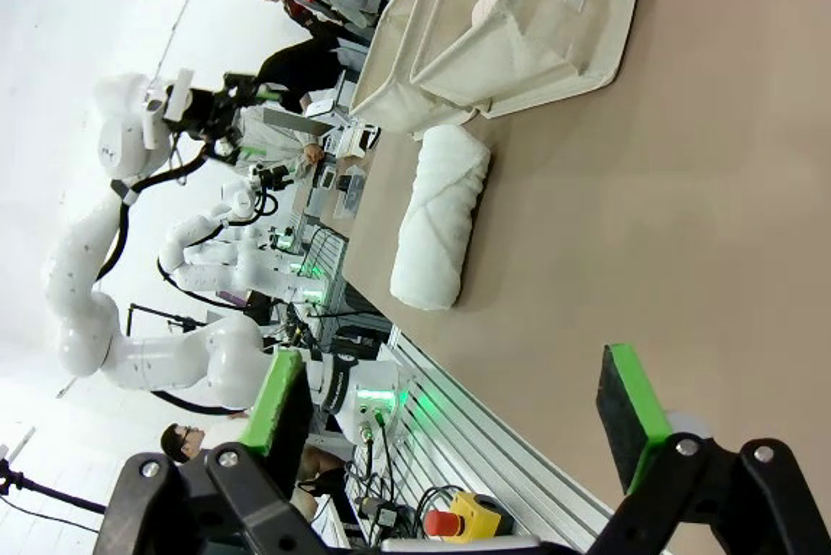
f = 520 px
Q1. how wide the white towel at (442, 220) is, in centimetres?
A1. 8.0 centimetres

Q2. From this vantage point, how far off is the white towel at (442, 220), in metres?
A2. 0.592 metres

